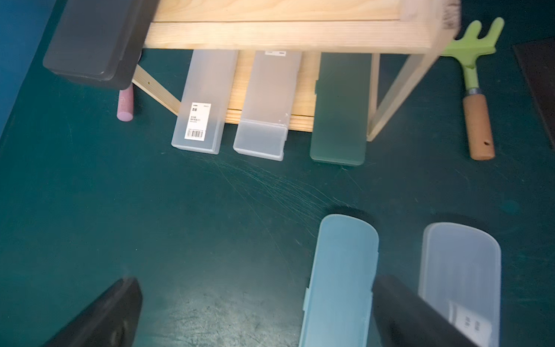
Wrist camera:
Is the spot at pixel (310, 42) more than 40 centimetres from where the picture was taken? No
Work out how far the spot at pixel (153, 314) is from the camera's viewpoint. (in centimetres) 37.0 centimetres
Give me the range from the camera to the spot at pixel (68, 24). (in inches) 7.3 inches
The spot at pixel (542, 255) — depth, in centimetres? 34.1 centimetres
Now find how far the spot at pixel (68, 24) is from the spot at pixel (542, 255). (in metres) 0.552 metres
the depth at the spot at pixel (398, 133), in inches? 15.0 inches
